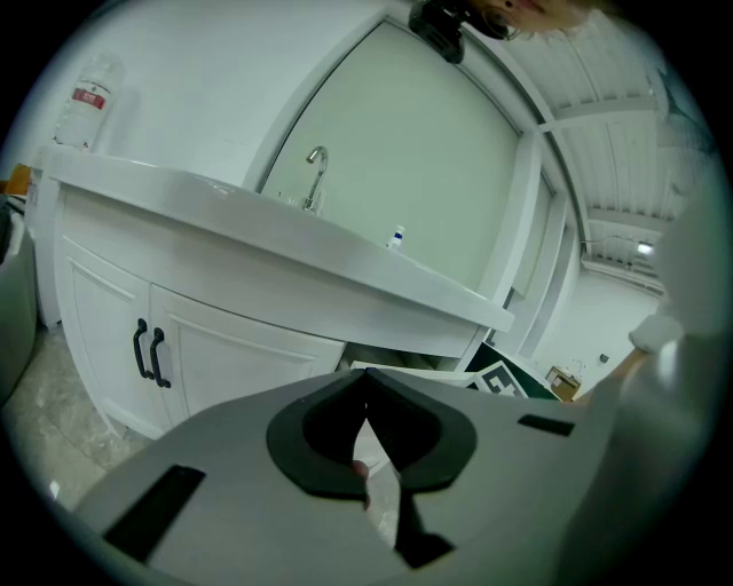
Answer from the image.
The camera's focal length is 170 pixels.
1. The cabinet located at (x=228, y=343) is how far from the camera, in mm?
193 mm
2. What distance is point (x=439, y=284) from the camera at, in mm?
219 mm
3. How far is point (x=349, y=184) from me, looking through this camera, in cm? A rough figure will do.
74 cm
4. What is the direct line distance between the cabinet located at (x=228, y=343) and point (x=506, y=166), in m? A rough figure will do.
1.97 m
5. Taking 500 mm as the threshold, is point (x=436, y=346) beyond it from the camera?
no
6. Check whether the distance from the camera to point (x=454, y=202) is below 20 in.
no
